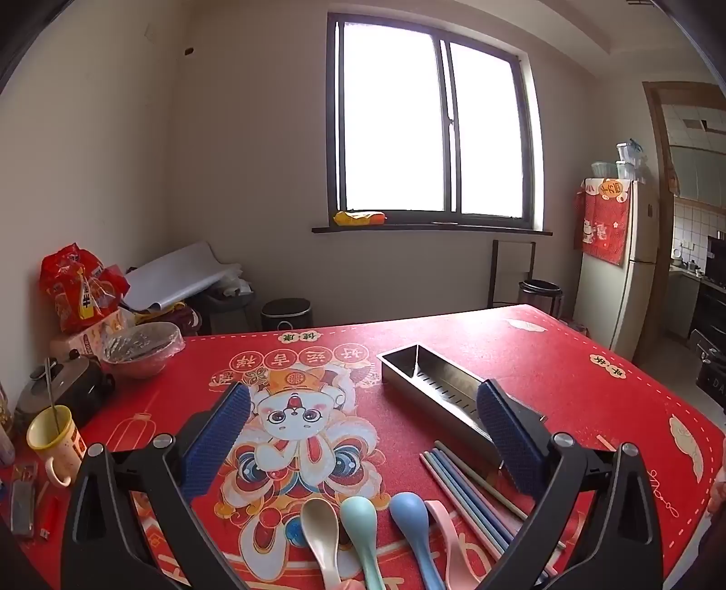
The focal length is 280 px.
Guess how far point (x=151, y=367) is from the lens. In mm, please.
Around 422 mm.
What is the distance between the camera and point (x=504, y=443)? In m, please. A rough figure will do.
Around 0.08 m.
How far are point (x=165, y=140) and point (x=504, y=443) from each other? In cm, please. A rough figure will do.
Around 167 cm.
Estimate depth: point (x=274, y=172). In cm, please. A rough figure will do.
Around 120 cm.
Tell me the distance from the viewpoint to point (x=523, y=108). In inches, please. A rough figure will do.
Around 55 in.
